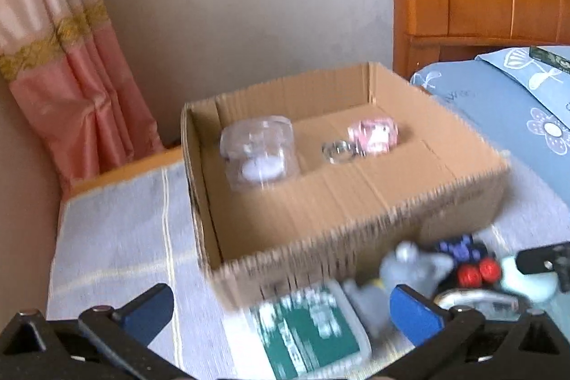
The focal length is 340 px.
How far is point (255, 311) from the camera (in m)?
0.21
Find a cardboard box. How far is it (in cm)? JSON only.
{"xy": [274, 227], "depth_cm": 29.9}
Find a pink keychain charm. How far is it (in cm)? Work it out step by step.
Location: (375, 136)
Edges: (349, 139), (397, 134)
Span in pixels = sqrt((397 - 349)^2 + (139 - 134)^2) = 48 px
True span: about 5.3 cm
Depth = focal length * true span / span in pixels = 340 * 5.3 / 48 = 37.5 cm
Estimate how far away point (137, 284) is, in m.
0.29
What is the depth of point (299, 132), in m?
0.41
